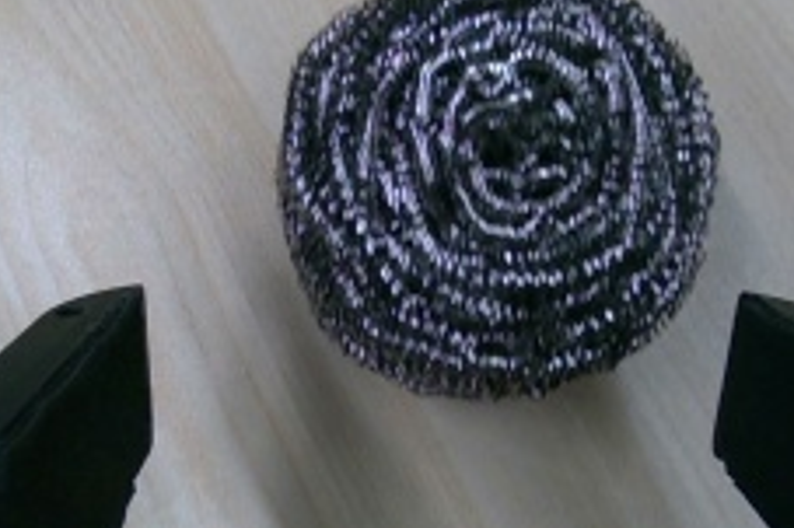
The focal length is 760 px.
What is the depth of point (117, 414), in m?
0.082
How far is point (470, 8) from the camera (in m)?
0.095
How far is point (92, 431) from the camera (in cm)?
7.6
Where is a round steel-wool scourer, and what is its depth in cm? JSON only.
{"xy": [501, 141], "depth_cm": 9.2}
